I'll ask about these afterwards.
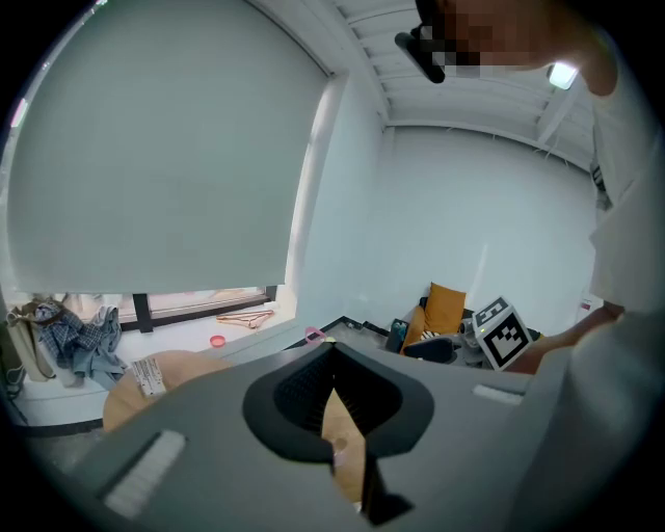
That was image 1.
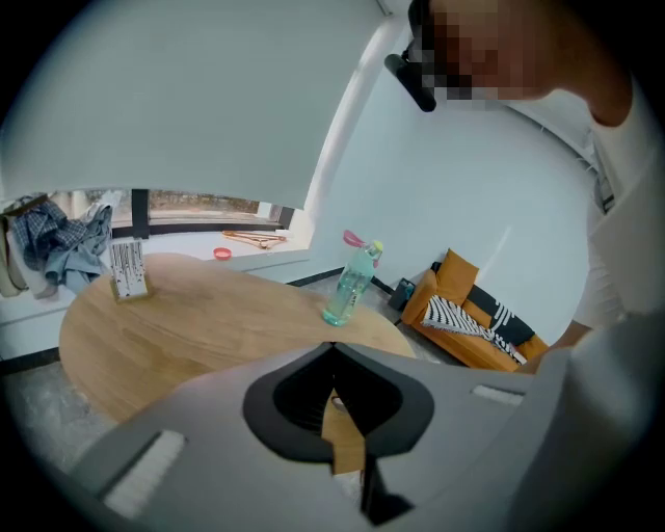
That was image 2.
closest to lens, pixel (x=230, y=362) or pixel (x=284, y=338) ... Pixel (x=230, y=362).
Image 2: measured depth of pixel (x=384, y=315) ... 151 centimetres.
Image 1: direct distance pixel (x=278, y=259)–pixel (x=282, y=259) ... 3 centimetres.
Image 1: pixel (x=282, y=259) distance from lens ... 111 centimetres.
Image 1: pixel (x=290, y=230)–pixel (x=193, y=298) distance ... 84 centimetres.
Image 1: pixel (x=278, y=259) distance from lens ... 109 centimetres.
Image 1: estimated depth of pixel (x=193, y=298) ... 86 centimetres.
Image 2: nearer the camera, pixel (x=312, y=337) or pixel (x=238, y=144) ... Pixel (x=312, y=337).
